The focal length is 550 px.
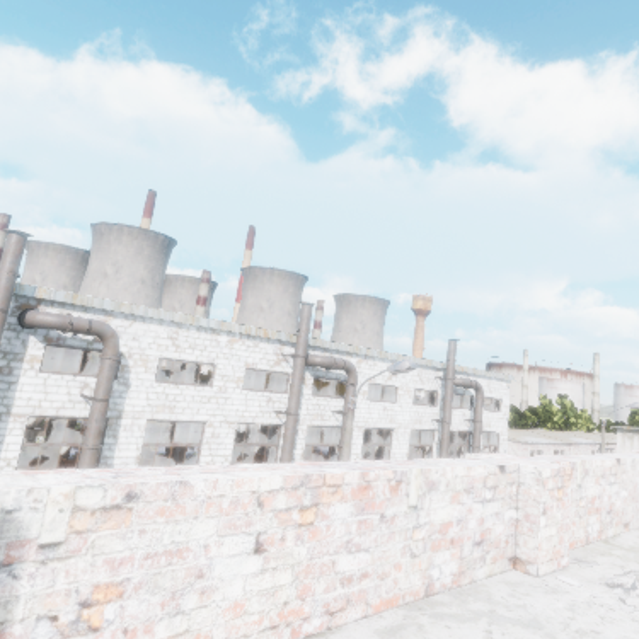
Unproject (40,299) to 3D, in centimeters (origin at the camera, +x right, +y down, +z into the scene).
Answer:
(-1010, -83, 2033)

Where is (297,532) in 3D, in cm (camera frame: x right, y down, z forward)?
(-10, 108, 297)

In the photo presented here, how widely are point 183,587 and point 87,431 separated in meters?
19.9

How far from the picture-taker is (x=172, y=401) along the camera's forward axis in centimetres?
2412

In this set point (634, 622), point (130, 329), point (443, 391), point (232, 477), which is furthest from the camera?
point (443, 391)

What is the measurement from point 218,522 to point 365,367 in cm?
3017

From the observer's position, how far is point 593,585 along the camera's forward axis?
440 centimetres

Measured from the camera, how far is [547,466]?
476cm

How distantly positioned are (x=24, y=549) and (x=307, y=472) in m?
1.38

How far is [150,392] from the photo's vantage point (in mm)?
23424

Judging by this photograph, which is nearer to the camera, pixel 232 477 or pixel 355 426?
pixel 232 477

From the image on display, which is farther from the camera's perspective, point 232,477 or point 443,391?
point 443,391

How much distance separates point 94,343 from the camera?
21.7 metres

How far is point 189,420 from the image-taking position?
24.7 m

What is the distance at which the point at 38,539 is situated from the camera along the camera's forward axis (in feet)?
6.94

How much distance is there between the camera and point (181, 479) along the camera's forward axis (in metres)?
2.52

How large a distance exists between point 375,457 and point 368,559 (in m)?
51.5

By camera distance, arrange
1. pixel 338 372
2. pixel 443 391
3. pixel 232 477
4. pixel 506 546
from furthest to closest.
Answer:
pixel 443 391
pixel 338 372
pixel 506 546
pixel 232 477

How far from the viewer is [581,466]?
5573mm

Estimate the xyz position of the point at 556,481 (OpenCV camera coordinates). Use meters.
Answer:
(2.00, 1.34, 4.69)

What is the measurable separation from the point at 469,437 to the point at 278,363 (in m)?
19.2

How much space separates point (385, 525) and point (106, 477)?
5.83ft

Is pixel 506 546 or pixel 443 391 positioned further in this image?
pixel 443 391
